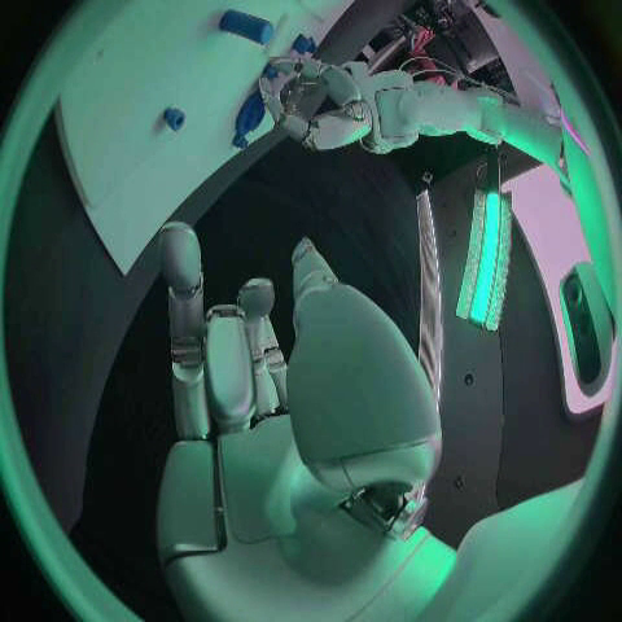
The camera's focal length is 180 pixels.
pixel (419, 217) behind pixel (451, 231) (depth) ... 0.45 meters
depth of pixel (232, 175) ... 0.35 meters
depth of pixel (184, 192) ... 0.19 meters
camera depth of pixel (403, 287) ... 1.50 meters
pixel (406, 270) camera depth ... 1.58 meters
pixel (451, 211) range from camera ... 1.67 meters
